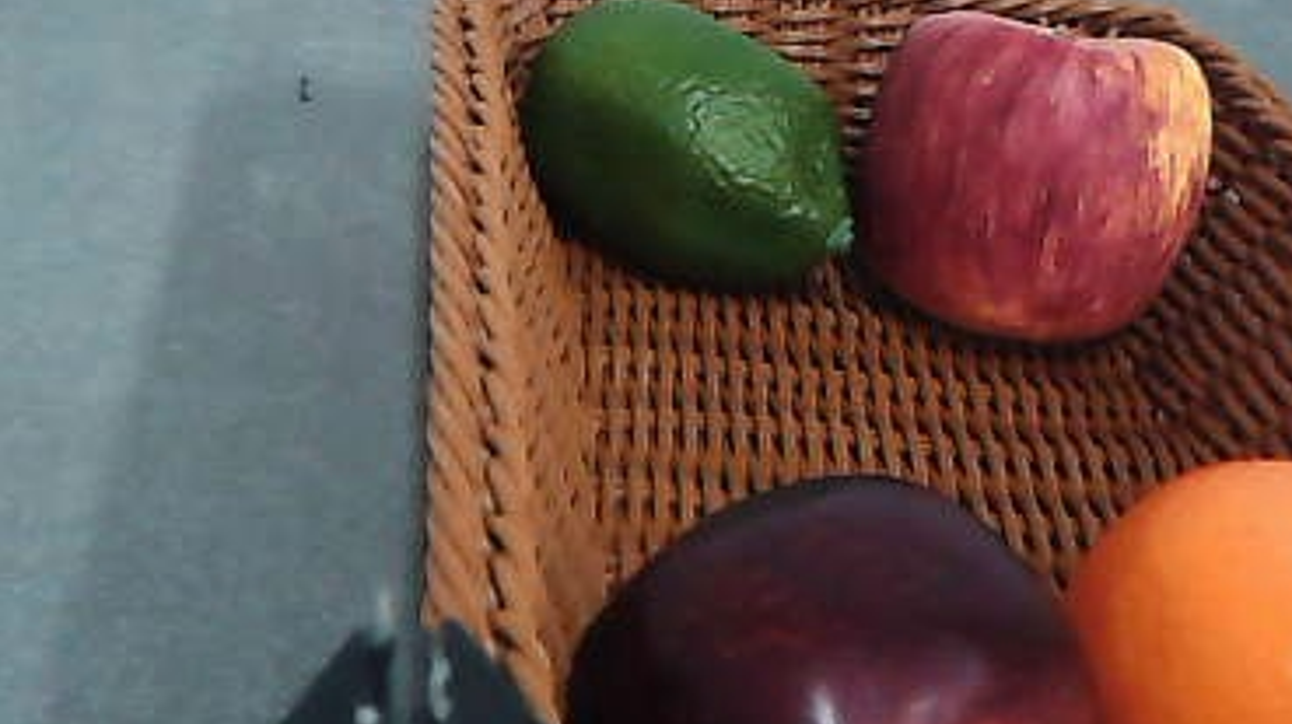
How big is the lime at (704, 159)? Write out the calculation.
Actual size ≈ 8.1 cm
Opposite edges: (533, 64), (848, 239)
Size in the image = √((848 − 533)² + (239 − 64)²) = 360 px
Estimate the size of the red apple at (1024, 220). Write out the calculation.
Actual size ≈ 6.4 cm
Opposite edges: (1007, 333), (1054, 32)
Size in the image = √((1054 − 1007)² + (333 − 32)²) = 305 px
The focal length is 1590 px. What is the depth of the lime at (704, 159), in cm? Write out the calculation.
Depth = focal length × actual size / size in the image = 1590 × 8.1 / 360 = 35.8 cm
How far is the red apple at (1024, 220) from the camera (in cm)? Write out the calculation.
Depth = focal length × actual size / size in the image = 1590 × 6.4 / 305 = 33.4 cm
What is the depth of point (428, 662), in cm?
12.1
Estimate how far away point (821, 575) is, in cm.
20.6
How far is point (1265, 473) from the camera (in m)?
0.240
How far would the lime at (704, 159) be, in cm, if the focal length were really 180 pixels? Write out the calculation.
Depth = focal length × actual size / size in the image = 180 × 8.1 / 360 = 4.0 cm
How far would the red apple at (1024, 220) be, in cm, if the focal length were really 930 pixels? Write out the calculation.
Depth = focal length × actual size / size in the image = 930 × 6.4 / 305 = 19.5 cm
